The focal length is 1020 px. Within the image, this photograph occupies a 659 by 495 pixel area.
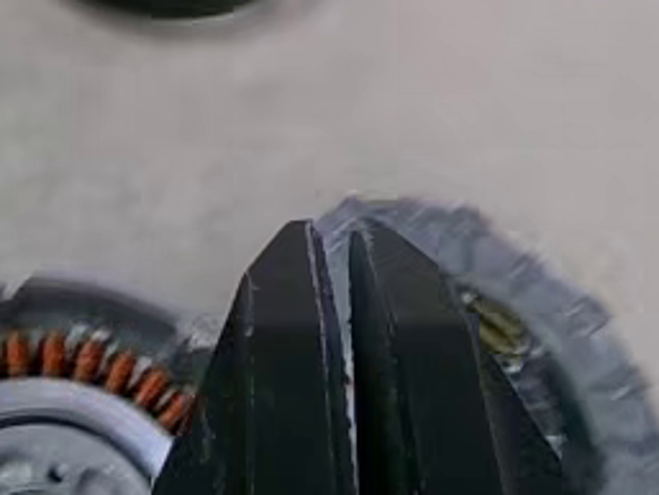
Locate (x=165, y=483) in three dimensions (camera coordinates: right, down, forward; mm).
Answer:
(-11, 16, 72)

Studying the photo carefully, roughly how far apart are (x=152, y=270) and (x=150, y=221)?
1.1 cm

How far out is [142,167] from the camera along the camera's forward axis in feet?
0.698

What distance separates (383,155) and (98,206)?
6.8 centimetres

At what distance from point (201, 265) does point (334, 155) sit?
1.72 inches

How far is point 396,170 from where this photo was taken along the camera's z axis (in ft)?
0.766

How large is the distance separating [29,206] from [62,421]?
56 millimetres

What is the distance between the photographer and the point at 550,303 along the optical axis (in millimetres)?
221

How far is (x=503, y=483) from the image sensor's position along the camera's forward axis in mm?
71

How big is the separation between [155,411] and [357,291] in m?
0.089

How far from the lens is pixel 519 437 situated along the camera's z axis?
0.246 feet

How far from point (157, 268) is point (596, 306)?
0.094 meters

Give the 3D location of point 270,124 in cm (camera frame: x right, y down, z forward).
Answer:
(-1.3, -2.8, 22.9)

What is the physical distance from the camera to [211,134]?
0.223 metres

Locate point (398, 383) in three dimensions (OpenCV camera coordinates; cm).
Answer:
(0.5, 1.0, 7.6)

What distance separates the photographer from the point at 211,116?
22.5cm

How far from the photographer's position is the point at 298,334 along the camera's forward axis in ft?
0.261

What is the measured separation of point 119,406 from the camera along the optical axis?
16.5cm
